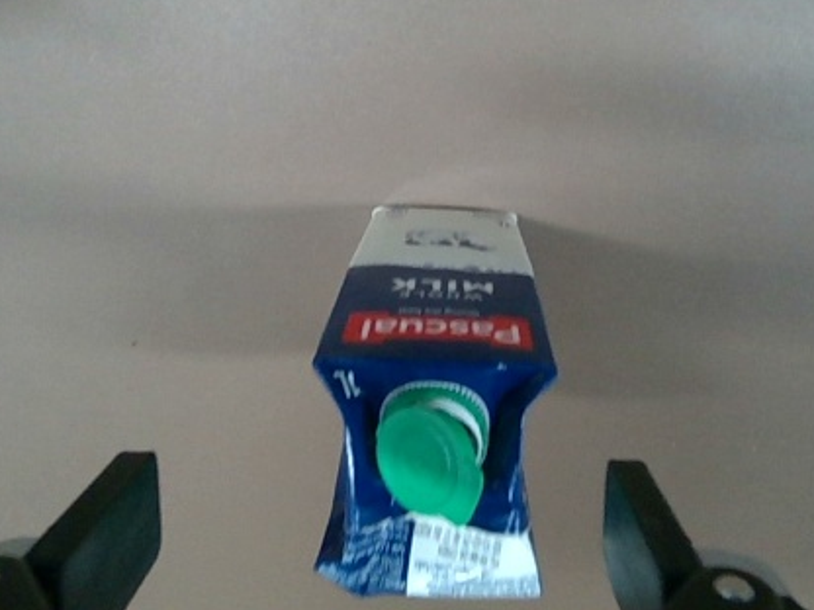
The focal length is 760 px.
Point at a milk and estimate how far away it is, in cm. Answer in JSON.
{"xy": [437, 401], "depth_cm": 20.8}
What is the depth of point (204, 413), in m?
0.43
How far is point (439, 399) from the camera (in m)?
0.21
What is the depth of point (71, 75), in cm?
38.4
